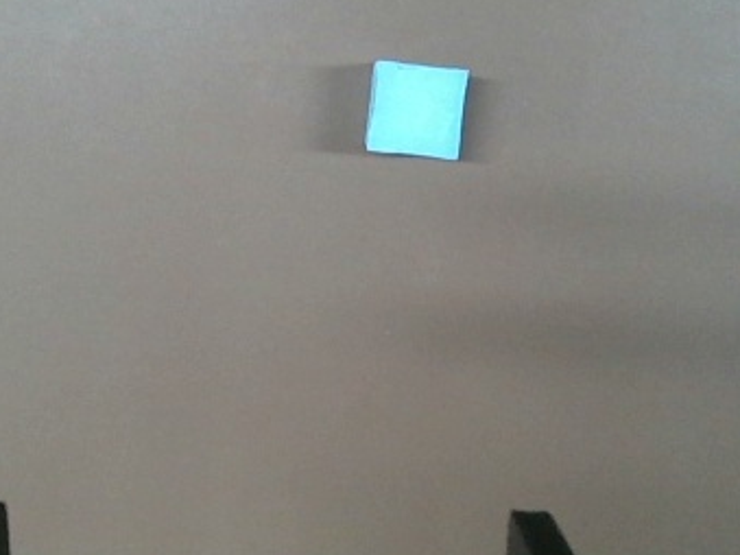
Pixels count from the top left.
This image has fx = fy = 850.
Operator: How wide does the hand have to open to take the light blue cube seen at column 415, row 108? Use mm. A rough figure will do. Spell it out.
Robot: fifty-nine millimetres
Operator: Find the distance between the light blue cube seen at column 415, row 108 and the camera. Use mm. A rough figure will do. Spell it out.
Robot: five hundred sixty-two millimetres
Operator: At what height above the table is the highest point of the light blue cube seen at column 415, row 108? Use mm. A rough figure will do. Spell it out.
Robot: sixty-three millimetres
